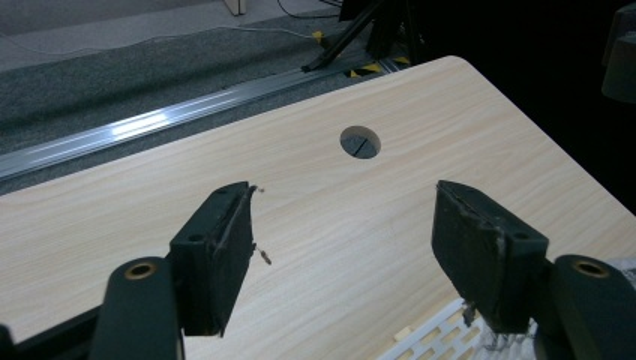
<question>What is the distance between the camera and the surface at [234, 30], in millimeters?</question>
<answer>approximately 1419 mm</answer>
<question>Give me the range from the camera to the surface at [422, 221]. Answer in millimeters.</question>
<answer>approximately 342 mm</answer>
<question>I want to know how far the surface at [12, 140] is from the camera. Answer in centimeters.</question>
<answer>approximately 99.8 cm</answer>
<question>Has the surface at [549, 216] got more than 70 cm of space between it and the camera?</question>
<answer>no</answer>
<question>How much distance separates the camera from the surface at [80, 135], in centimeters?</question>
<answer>approximately 102.5 cm</answer>
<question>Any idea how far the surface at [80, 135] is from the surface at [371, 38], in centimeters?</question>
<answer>approximately 114.1 cm</answer>
